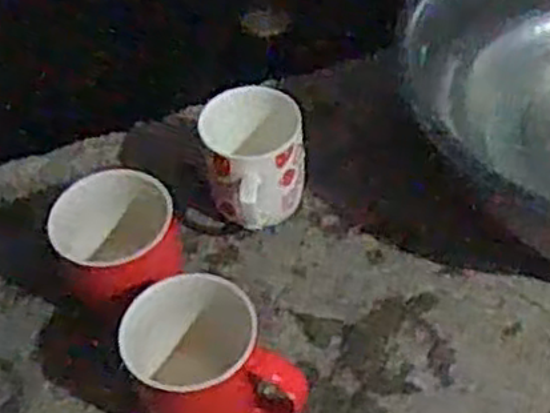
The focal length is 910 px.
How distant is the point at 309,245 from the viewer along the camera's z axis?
0.69 meters

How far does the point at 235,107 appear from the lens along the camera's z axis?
679 millimetres

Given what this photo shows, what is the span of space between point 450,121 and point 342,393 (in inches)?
9.18

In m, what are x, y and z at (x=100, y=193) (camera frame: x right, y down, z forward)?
(-0.120, -0.009, 0.648)

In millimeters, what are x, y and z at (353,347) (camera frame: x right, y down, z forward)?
(55, 97, 628)

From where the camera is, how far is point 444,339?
2.048 feet

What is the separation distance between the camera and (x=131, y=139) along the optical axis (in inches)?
31.09

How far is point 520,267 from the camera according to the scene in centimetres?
66.0

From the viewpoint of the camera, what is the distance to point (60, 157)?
0.78 metres

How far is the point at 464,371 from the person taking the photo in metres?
0.61

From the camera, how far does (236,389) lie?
59.5 cm

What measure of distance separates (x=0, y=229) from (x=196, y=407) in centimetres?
24.3

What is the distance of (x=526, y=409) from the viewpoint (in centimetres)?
58.0

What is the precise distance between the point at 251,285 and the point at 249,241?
0.05 m

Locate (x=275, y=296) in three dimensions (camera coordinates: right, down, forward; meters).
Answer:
(0.001, 0.065, 0.660)
